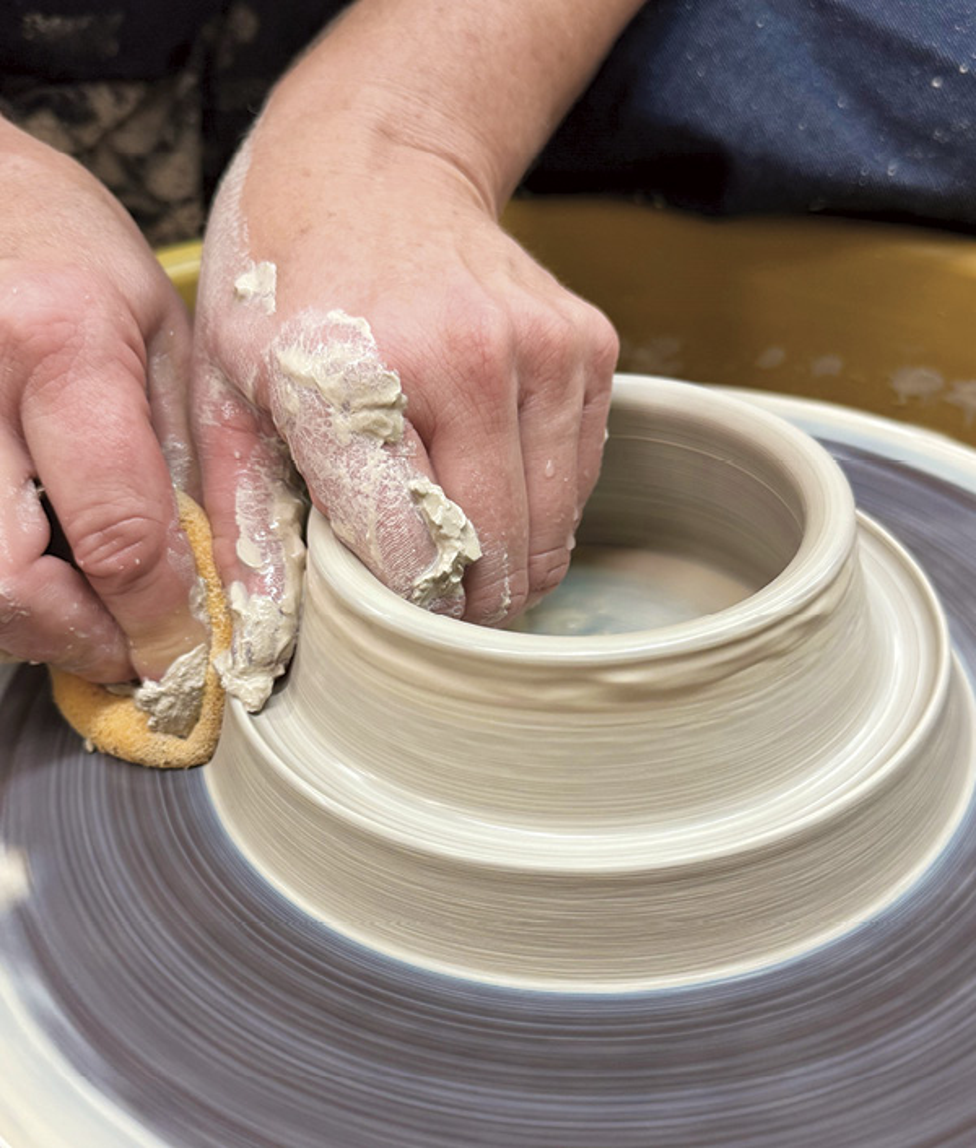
depth to the yellow sponge at (122, 711) (millimetres)	434
distance between the yellow sponge at (122, 711) and the clay pot rim at (666, 639) (millimetres)	146
the surface at (134, 633) distance to camera (millimetres)	424
the surface at (387, 373) depth from viewpoint (millimetres)	393
